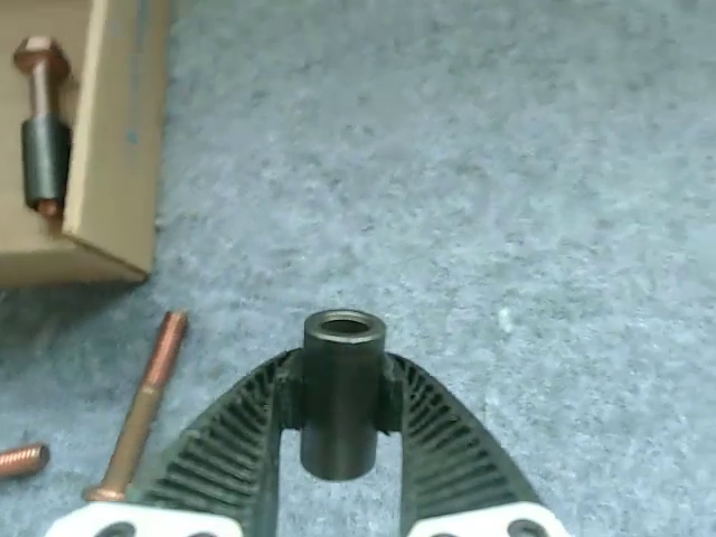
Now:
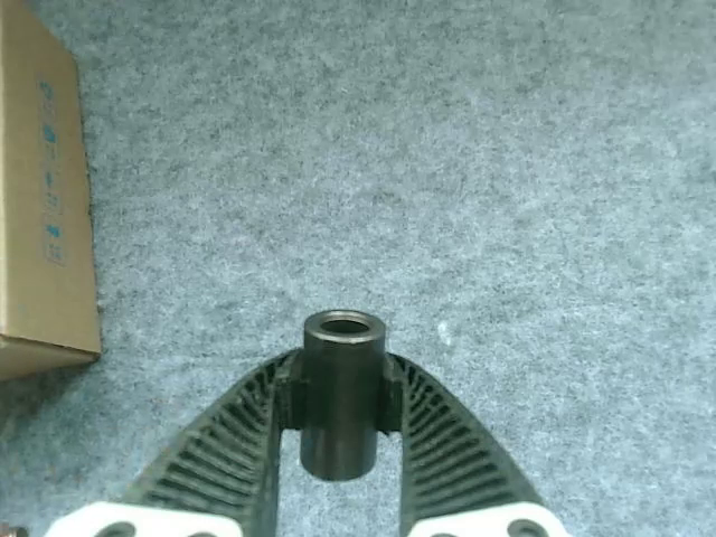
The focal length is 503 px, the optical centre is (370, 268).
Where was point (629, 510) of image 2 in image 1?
[658, 524]
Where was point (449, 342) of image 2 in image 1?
[507, 329]
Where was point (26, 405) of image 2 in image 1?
[67, 313]
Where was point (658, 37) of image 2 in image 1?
out of view
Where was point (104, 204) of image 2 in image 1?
[178, 119]
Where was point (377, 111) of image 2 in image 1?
[480, 78]
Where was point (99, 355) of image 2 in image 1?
[149, 275]
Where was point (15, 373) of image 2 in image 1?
[66, 275]
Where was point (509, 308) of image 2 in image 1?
[574, 306]
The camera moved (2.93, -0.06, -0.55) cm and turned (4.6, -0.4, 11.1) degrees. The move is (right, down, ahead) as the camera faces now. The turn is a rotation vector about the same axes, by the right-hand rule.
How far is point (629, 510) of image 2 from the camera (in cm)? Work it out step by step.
Same point in image 1: (658, 524)
Lens distortion: small
Without the rotation = (658, 524) rotated by (-4.6, 0.4, -11.1) degrees = (725, 513)
Shift in x = 725 - 629 = 96 px
Pixels from centre = 725 - 370 = 355 px
Depth = (focal length * move right - pixels from centre * move ahead) / shift = (503 * 2.93 - 355 * (-0.55)) / 96 = (1473.79 - (-195.25)) / 96 = 1669.04 / 96 = 17.4 cm
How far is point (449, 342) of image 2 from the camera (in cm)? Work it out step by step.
Same point in image 1: (507, 329)
Lens distortion: small
Without the rotation = (507, 329) rotated by (-4.6, 0.4, -11.1) degrees = (526, 342)
Shift in x = 526 - 449 = 77 px
Pixels from centre = 526 - 370 = 156 px
Depth = (focal length * move right - pixels from centre * move ahead) / shift = (503 * 2.93 - 156 * (-0.55)) / 77 = (1473.79 - (-85.8)) / 77 = 1559.59 / 77 = 20.3 cm
